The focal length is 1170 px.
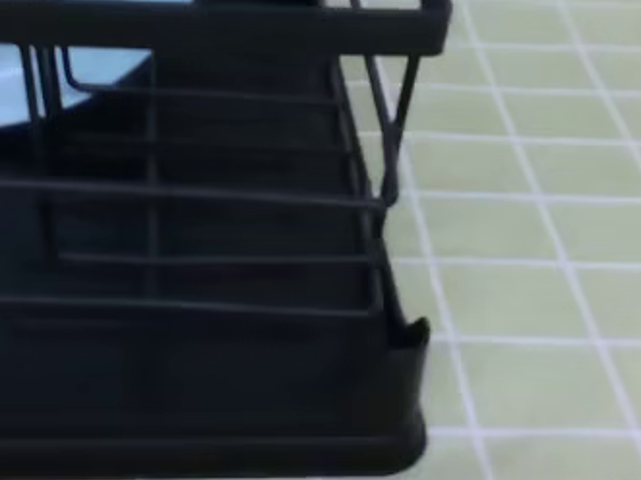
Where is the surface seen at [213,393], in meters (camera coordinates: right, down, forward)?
(-0.028, 0.041, 0.310)

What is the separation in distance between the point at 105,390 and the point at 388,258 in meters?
0.10

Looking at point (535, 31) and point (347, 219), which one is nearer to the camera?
point (347, 219)

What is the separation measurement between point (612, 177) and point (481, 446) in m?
0.15

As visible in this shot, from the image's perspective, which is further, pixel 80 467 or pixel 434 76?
pixel 434 76

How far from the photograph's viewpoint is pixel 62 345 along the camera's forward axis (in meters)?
0.31

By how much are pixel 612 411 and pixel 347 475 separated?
0.09m

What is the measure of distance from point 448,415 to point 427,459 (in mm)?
19

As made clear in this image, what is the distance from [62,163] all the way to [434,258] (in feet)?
0.41

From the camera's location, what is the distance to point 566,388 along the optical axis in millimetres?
349

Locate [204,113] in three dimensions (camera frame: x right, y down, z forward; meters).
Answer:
(-0.041, -0.044, 0.410)

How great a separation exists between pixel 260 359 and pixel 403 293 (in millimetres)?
71

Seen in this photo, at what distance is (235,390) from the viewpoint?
312 millimetres

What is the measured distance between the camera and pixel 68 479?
298 millimetres

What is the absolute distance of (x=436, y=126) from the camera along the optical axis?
458 millimetres

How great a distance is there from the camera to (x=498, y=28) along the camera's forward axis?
528 millimetres

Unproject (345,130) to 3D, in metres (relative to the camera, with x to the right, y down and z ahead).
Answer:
(0.009, -0.038, 0.413)

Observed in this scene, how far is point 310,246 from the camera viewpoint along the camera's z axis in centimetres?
35.9

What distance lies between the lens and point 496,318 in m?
0.37

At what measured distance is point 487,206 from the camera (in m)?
0.42

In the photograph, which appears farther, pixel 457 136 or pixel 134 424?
pixel 457 136
